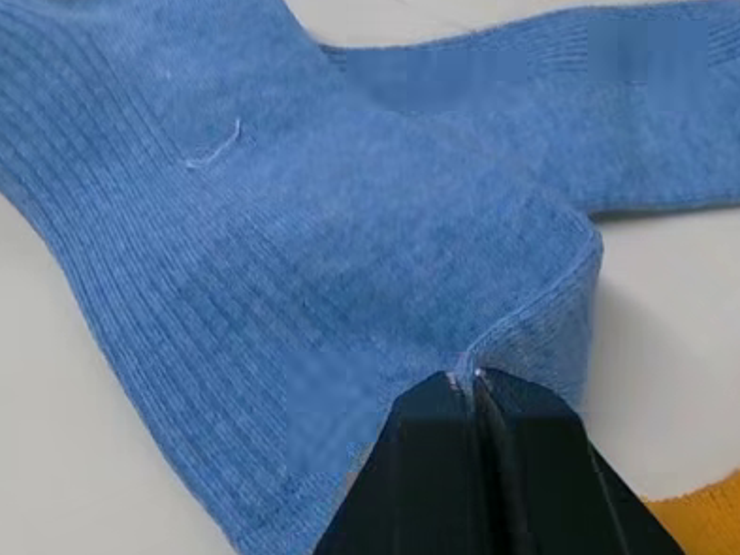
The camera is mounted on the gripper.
Q1. Which is further off, the spot at pixel <78, 72> or the top blue sock near <258, 230>? Reply in plain English.
A1. The spot at pixel <78, 72> is farther.

Q2. what depth is the spot at pixel <108, 273> at
Reply in plain English.
A2. About 14.2 cm from the camera.

Q3. i need the depth for the spot at pixel <234, 467>
Reply in plain English.
A3. I'd say 11.2 cm.

